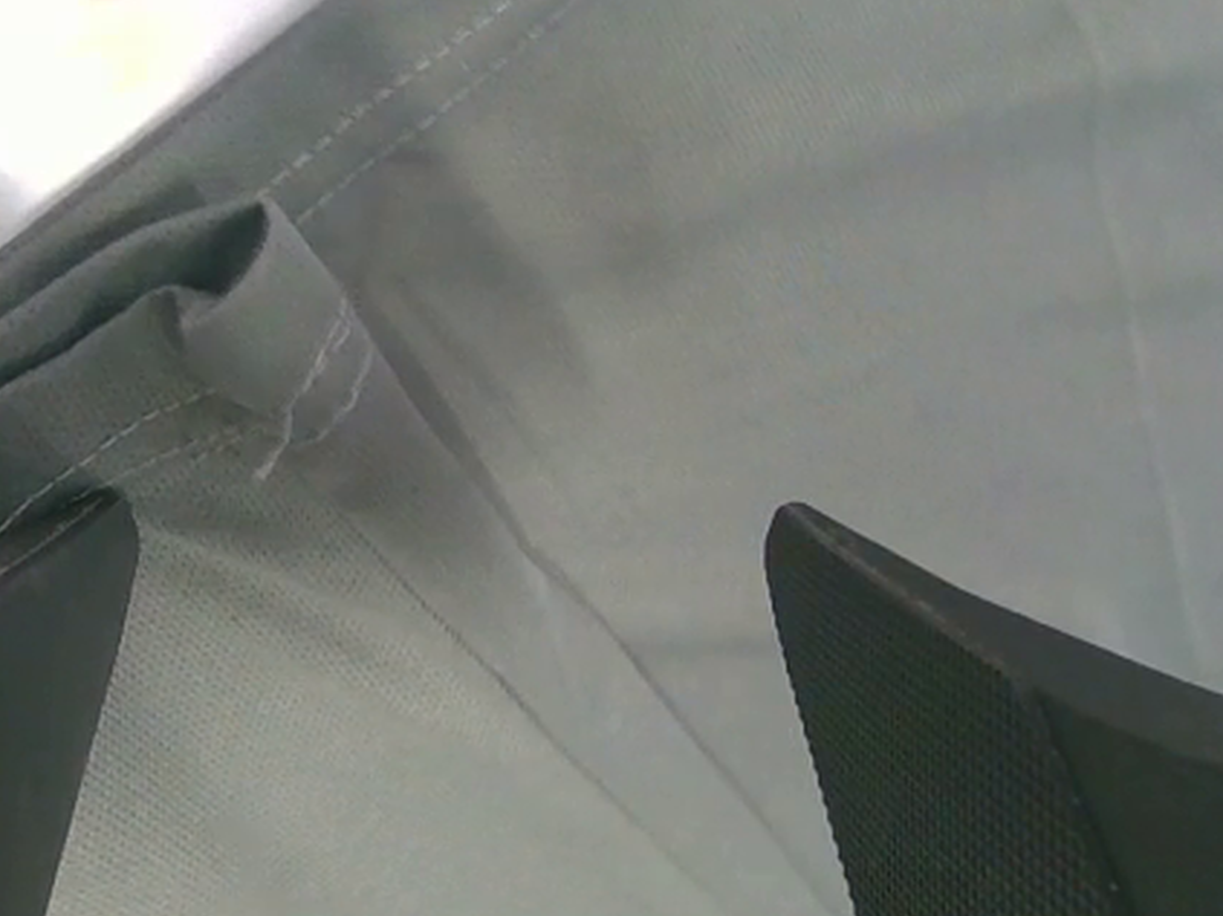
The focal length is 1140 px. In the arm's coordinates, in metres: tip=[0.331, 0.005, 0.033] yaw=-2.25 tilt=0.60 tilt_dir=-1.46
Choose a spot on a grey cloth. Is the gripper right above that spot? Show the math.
Grey cloth: pixel (871, 134)
Spot straight below the gripper: (396, 479)
Offset right in the image ~ 0.089 m
Offset up in the image ~ 0.038 m
Image right, in the arm's axes = (cos(yaw), sin(yaw)) = (cos(-2.25), sin(-2.25)) = (-0.628, -0.778)
Image up, in the arm's axes = (-sin(yaw), cos(yaw)) = (0.778, -0.628)
Move = offset right * image right + offset up * image up = 0.089 * (-0.628, -0.778) + 0.038 * (0.778, -0.628) = (-0.026, -0.093) m
Target = tip + move = (0.331, 0.005) + (-0.026, -0.093) = (0.305, -0.088) m
Distance to move = sqrt((-0.026)**2 + (-0.093)**2) = 0.097 m
Lined up (within 0.02 m)? 0.097 >= 0.02, so no
